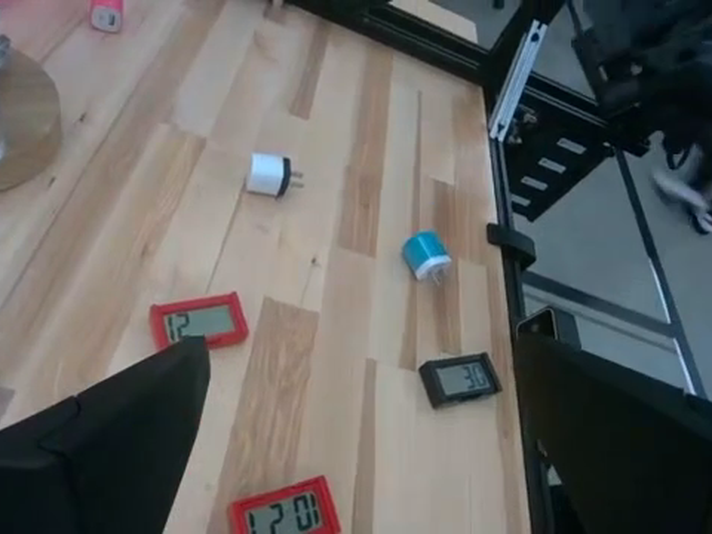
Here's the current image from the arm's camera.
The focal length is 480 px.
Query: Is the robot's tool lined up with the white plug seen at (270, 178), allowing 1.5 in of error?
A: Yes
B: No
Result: B
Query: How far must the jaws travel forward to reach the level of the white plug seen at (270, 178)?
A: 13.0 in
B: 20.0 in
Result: A
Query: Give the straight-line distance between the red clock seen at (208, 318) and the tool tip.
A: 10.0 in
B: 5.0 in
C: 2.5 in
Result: A
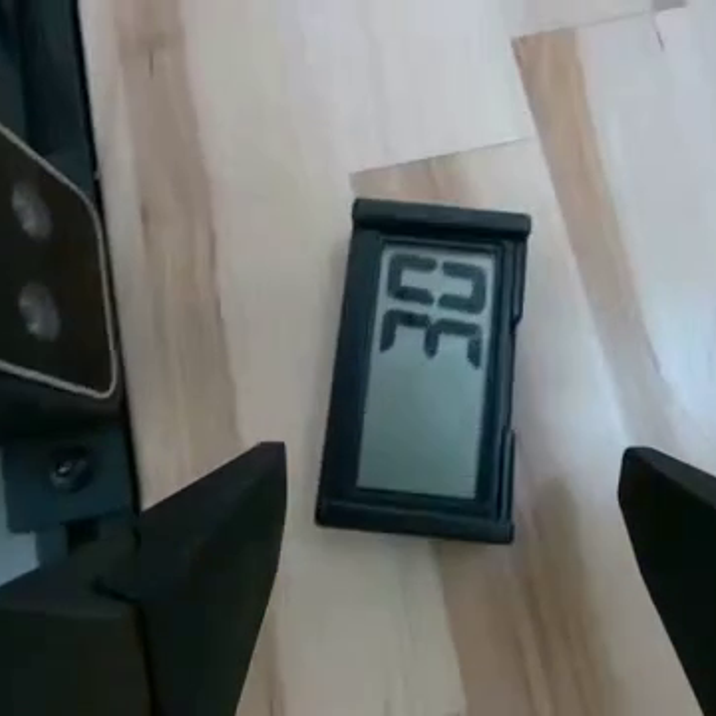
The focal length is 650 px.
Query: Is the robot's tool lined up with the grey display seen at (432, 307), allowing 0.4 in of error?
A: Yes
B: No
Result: B
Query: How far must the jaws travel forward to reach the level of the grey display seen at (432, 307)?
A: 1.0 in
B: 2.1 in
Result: A
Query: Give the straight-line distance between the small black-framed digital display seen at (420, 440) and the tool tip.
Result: 0.5 in
